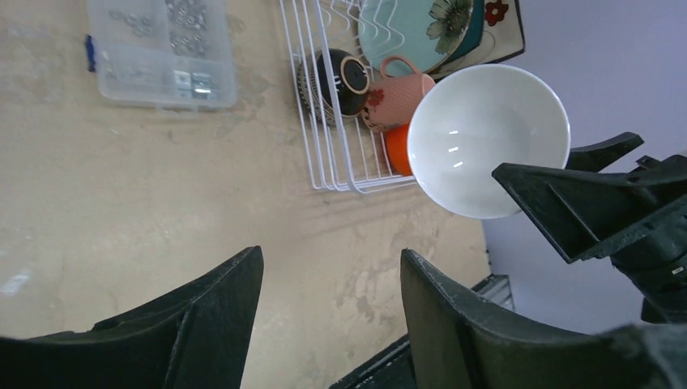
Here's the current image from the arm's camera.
Quick one: fingertip distance to the white bowl at <490, 117>? Give it in cm. -> 19.7
lateral offset of the salmon-pink mug at <397, 92> from the gripper fingers? Give it in cm. Positive means right. -> +8.0
